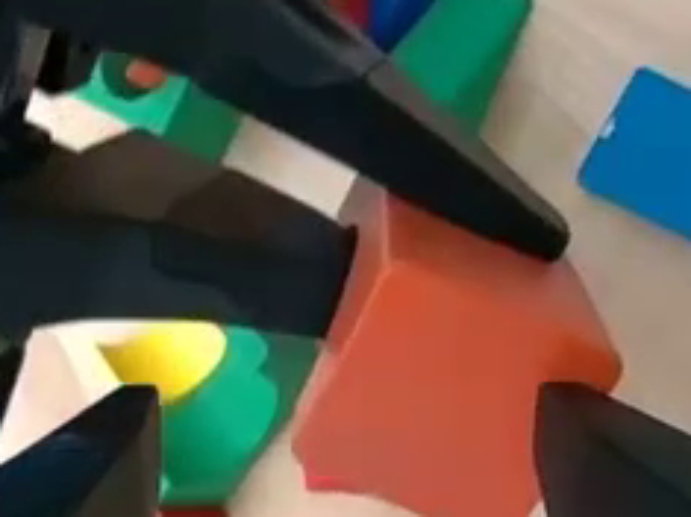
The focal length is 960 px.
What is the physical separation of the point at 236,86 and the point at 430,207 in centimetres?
2.9

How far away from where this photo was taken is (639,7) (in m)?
0.257

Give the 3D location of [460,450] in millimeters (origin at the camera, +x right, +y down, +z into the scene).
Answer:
(13, 23, 114)

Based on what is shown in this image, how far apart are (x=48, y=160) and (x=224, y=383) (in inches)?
6.70

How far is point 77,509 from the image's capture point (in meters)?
0.072

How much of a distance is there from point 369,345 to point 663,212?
0.453ft

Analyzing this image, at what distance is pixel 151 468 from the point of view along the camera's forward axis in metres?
0.095

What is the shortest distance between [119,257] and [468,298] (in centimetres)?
4.8

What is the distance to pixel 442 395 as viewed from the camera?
0.365ft

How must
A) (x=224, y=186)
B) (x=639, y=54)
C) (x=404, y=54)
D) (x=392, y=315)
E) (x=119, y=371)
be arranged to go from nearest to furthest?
(x=392, y=315)
(x=224, y=186)
(x=639, y=54)
(x=404, y=54)
(x=119, y=371)

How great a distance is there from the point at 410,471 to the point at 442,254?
26mm

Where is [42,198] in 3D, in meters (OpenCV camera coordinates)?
(-0.040, -0.008, 0.123)

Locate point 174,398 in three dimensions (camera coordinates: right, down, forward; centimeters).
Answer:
(-5.5, 4.5, 30.4)

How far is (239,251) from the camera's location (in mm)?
127

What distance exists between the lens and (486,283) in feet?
0.363

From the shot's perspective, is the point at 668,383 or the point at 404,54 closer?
the point at 668,383

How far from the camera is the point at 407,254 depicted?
0.357ft

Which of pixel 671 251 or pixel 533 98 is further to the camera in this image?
pixel 533 98

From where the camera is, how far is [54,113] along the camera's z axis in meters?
0.384

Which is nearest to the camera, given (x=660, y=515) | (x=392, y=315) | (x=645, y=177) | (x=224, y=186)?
(x=660, y=515)

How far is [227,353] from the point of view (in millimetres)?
298

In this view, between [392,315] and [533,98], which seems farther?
[533,98]

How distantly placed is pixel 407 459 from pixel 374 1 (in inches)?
7.97
